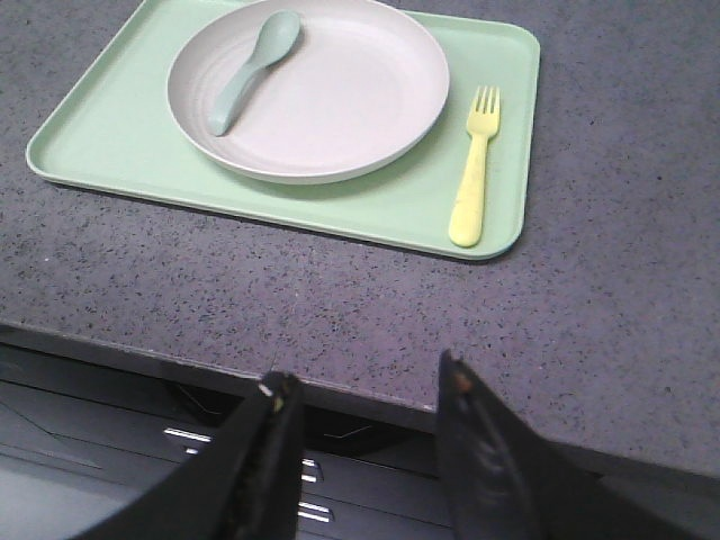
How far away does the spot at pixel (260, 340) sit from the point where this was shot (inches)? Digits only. 14
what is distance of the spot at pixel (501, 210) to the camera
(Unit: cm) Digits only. 40
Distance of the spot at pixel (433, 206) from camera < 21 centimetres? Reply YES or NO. NO
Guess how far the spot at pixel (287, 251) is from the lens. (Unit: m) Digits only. 0.38
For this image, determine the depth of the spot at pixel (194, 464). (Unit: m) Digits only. 0.08
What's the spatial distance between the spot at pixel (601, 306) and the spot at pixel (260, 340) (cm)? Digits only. 22
